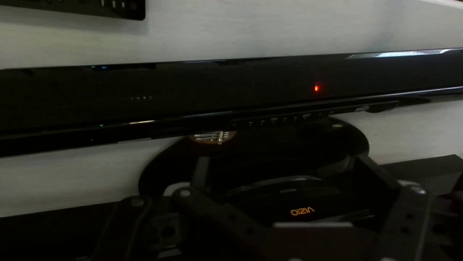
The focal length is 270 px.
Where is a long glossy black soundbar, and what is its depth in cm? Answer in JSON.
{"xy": [77, 106], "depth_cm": 23.8}
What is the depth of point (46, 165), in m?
0.331
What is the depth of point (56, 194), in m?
0.358
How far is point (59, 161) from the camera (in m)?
0.332
